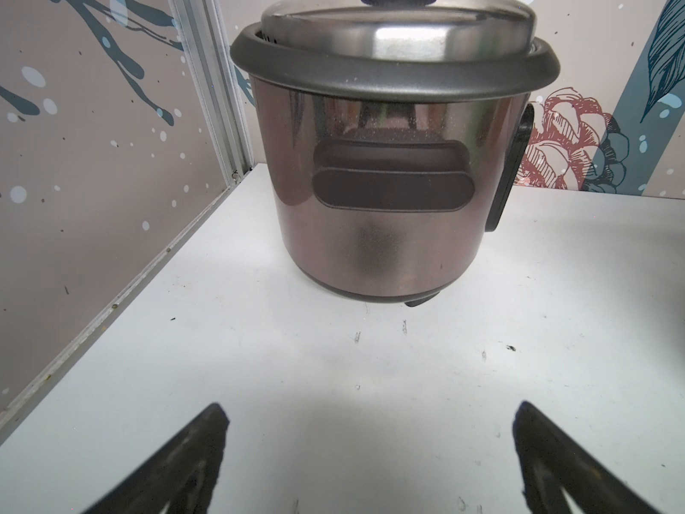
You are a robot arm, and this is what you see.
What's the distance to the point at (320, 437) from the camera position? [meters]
0.183 meters
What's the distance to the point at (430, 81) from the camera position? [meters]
0.118 meters
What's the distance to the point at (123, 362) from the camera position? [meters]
0.230 meters
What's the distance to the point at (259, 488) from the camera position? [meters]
0.168 meters
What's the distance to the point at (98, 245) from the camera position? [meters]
0.314 meters
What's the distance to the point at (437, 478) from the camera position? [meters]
0.163 meters
